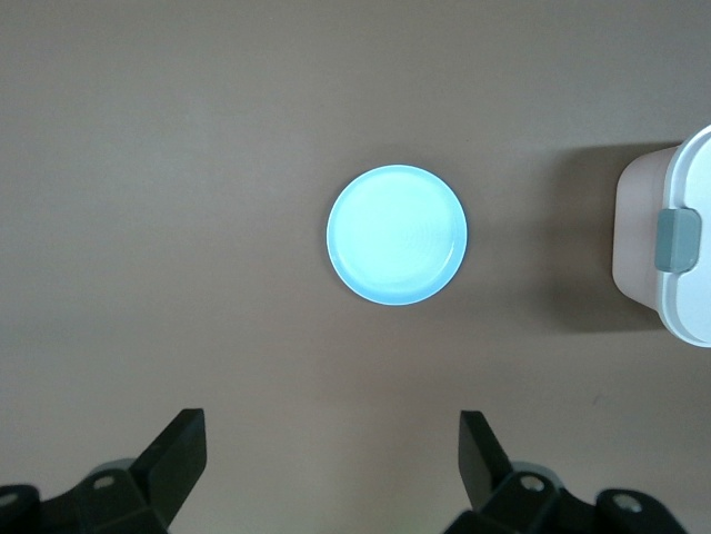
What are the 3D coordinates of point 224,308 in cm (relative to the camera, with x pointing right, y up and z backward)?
(-19.0, -5.2, -60.8)

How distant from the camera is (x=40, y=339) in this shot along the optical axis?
618 millimetres

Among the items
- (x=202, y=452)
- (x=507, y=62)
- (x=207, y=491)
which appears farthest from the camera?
(x=207, y=491)

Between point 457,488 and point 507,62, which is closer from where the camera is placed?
point 507,62

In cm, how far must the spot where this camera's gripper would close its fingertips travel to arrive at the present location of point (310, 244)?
44.3

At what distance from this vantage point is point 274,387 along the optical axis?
628mm

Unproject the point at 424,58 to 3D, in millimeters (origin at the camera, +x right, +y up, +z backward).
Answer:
(84, 273, -549)

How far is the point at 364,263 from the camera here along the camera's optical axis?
23.22 inches

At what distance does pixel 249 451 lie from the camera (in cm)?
64.6

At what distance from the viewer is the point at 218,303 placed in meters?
0.607

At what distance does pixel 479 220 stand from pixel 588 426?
35.2 centimetres

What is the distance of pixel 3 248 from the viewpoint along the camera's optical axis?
0.595 m

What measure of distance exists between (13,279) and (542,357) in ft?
2.495

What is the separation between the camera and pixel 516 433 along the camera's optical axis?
638 mm

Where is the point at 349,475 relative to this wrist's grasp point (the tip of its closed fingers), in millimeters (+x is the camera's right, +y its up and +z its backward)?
(-4, -247, -488)

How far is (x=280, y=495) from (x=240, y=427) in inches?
4.98

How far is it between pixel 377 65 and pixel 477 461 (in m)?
0.532

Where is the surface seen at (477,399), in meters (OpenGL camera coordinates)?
(0.173, -0.188, -0.629)

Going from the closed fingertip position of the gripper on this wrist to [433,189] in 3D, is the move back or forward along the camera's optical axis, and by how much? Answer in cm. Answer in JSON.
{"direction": "forward", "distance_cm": 40.1}

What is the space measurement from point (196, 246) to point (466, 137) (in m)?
0.393

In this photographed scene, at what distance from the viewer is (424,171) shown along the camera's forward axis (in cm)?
55.5

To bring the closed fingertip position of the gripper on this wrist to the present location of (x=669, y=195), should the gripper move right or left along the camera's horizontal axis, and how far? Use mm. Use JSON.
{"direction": "right", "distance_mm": 324}

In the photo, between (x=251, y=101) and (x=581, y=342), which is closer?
(x=251, y=101)

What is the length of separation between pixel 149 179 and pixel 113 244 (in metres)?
0.104

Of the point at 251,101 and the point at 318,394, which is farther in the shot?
the point at 318,394

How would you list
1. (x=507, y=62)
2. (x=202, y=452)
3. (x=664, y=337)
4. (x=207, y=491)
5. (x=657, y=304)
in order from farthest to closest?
(x=207, y=491) > (x=664, y=337) > (x=507, y=62) > (x=657, y=304) > (x=202, y=452)

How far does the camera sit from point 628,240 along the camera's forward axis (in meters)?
0.535
